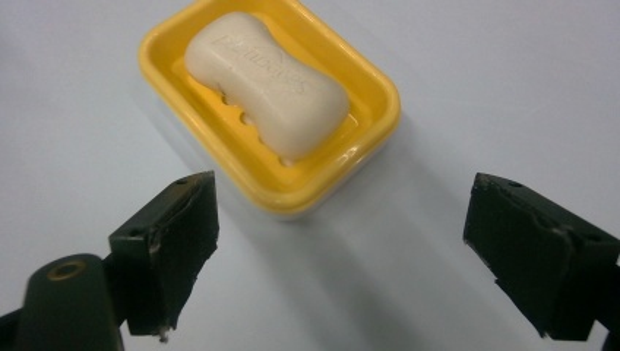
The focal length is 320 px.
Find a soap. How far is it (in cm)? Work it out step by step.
Pixel: (265, 82)
Edge pixels: (208, 25), (326, 137)
Apparent size = sqrt((326 - 208)^2 + (137 - 25)^2) = 163 px
Physical size ≈ 8.6 cm
Depth = focal length * physical size / apparent size = 320 * 8.6 / 163 = 16.9 cm
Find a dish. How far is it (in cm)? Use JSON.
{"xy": [322, 179], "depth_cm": 14.6}
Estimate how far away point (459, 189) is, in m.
0.18
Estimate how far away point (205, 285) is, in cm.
16.5
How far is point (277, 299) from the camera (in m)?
0.16
